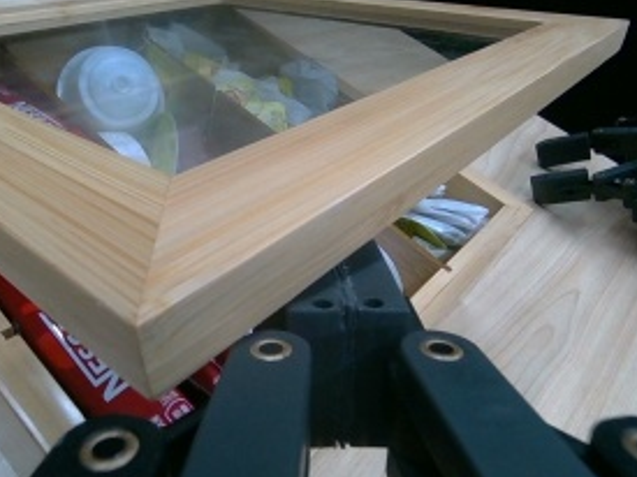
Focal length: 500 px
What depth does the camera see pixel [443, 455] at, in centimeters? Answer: 6.0 cm
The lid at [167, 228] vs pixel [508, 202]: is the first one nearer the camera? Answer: yes
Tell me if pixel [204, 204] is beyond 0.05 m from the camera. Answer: yes
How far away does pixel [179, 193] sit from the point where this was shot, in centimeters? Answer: 7.9 cm
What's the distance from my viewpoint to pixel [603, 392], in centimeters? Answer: 29.2 cm
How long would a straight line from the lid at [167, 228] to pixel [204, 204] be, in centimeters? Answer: 0.8 cm
